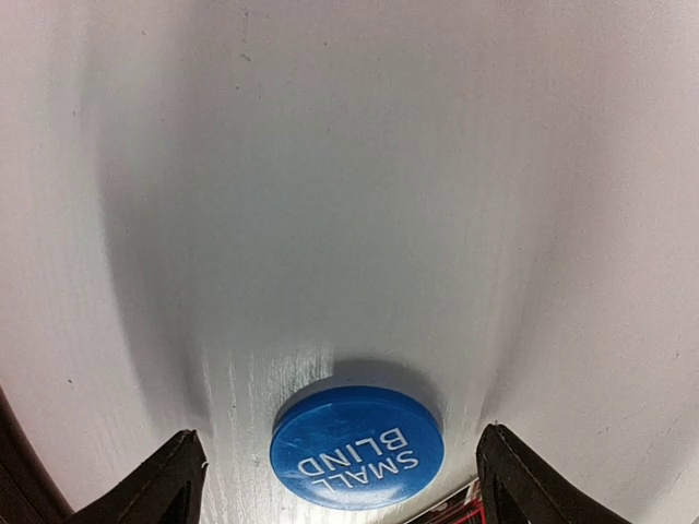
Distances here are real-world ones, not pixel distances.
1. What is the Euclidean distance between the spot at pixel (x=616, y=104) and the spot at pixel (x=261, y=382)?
The straight-line distance between the spot at pixel (x=616, y=104) and the spot at pixel (x=261, y=382) is 113 millimeters.
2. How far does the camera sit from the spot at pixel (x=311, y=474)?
The range from the camera to the spot at pixel (x=311, y=474) is 96 millimeters.
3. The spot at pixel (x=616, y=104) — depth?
The spot at pixel (x=616, y=104) appears at a camera distance of 67 millimeters.
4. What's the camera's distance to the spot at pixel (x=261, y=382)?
The camera sees the spot at pixel (x=261, y=382) at a depth of 91 millimeters.
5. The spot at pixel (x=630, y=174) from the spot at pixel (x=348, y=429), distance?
The distance from the spot at pixel (x=630, y=174) to the spot at pixel (x=348, y=429) is 97 millimeters.
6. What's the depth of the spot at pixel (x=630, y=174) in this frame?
From the lens, the spot at pixel (x=630, y=174) is about 73 millimeters away.
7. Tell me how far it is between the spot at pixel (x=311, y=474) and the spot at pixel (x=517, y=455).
The direct distance between the spot at pixel (x=311, y=474) and the spot at pixel (x=517, y=455) works out to 57 millimeters.
